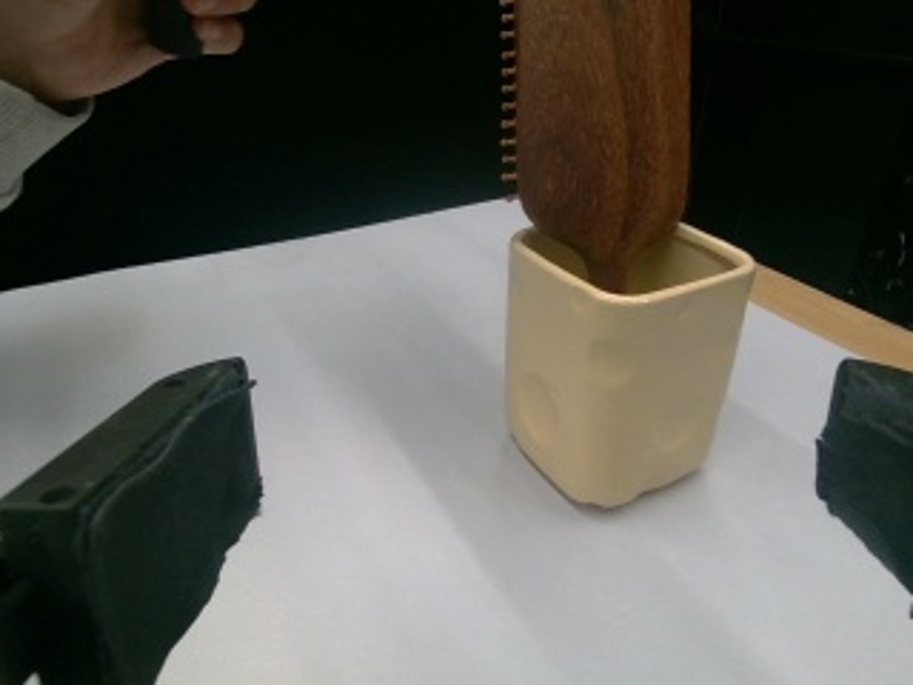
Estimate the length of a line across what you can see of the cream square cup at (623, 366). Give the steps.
Physical span ~ 9.8 cm
Endpoints: (506, 366), (731, 366)
Span in the image = 731 - 506 = 225 px
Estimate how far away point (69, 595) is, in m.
0.06
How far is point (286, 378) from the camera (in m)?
0.37
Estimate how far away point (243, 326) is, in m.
0.42
